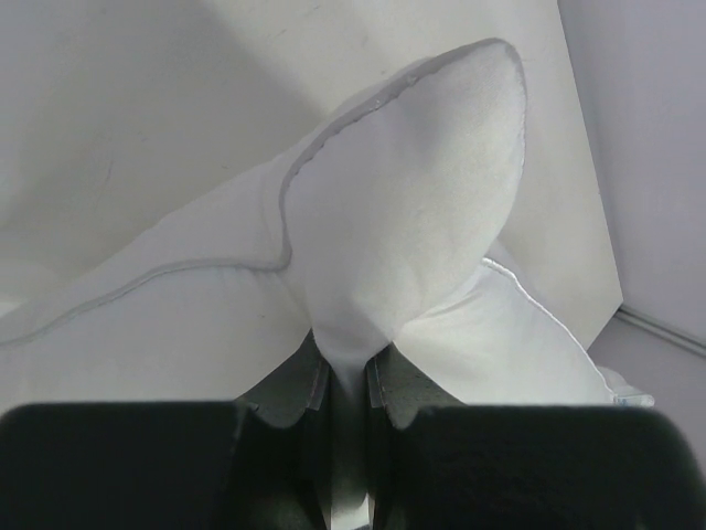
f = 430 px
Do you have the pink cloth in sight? No.
In this image, is the pillow at (408, 221) over 5.4 centimeters away from the camera? Yes.
